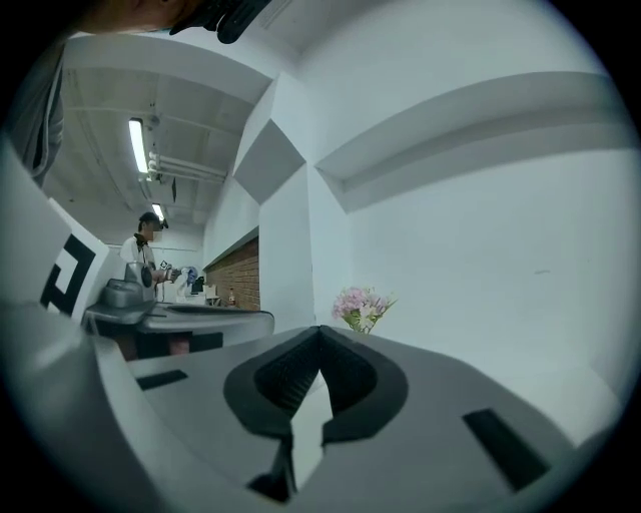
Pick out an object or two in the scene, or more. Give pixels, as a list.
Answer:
- flowers (362, 307)

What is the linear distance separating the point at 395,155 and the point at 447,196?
21.8 centimetres

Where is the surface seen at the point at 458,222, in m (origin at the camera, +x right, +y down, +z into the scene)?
(0.351, -0.083, 0.305)

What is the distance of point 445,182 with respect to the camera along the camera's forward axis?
1.058 ft

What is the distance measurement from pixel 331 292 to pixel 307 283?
0.080 meters

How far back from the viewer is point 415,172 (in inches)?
14.96

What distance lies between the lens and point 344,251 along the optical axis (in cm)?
52.7

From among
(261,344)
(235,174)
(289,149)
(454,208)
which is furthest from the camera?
(235,174)

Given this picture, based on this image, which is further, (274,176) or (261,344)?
(274,176)

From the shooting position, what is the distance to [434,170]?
0.341 m

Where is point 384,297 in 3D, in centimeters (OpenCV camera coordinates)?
(19.7, 13.0, 44.4)

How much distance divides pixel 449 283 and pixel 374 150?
43.7 centimetres

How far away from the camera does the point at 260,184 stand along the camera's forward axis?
61.8 centimetres

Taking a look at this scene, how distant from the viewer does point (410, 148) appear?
37.8 cm

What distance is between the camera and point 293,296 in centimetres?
47.1

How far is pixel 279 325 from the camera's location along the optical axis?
1.730 ft

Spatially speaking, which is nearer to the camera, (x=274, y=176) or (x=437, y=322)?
(x=437, y=322)

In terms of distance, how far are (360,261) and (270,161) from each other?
1.646 ft
